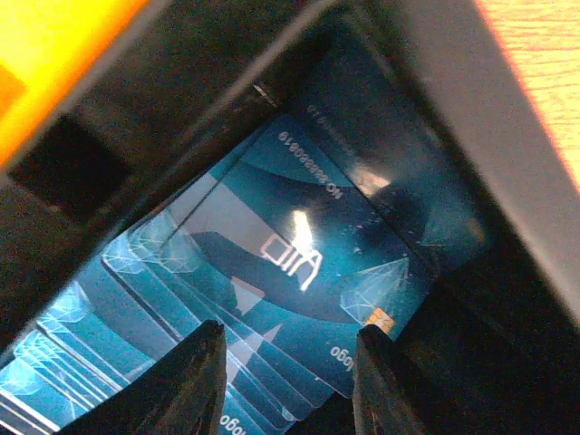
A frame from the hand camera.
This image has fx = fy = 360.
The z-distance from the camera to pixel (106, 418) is 2.0 inches.
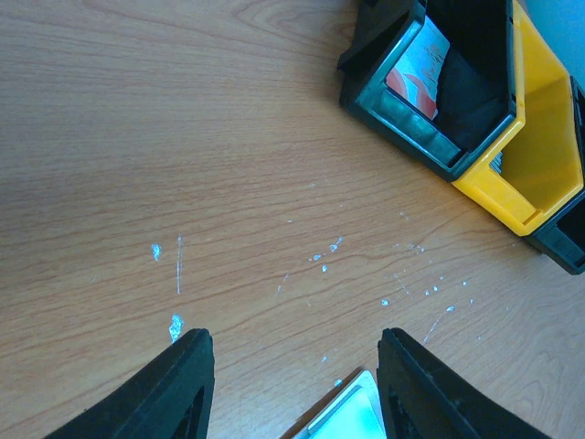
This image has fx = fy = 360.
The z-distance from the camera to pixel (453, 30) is 14.1 inches.
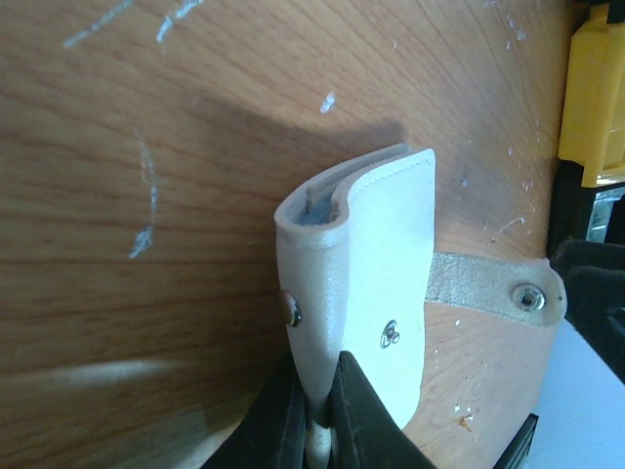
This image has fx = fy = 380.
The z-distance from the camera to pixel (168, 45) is 2.4 inches.
